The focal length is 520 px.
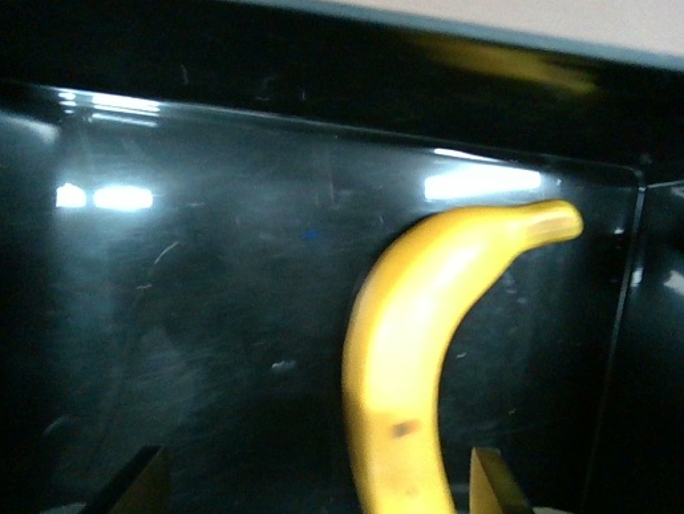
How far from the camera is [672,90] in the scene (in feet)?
0.488

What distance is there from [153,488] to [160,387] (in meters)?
0.094

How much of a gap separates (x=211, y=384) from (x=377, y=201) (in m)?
0.109

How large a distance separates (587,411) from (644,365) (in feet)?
0.112

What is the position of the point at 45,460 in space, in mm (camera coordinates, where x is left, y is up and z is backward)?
(133, -91, -228)

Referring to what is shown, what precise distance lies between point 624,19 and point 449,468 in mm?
213

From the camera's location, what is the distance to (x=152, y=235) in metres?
0.222

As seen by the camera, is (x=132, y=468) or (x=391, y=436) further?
(x=391, y=436)

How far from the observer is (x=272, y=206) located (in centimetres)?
22.3

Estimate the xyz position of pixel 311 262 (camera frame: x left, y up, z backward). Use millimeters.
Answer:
(13, -2, -225)

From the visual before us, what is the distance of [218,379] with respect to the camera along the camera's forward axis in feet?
0.747

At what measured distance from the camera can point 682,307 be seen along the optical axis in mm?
203

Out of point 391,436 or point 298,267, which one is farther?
point 298,267

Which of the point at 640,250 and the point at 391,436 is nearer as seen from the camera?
the point at 391,436

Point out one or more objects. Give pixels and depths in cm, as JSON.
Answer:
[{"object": "curved yellow banana", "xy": [408, 396], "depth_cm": 19.0}]

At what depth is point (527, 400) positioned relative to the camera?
232 mm

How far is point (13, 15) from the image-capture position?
0.505 ft

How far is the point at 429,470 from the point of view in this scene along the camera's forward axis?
19.5 centimetres
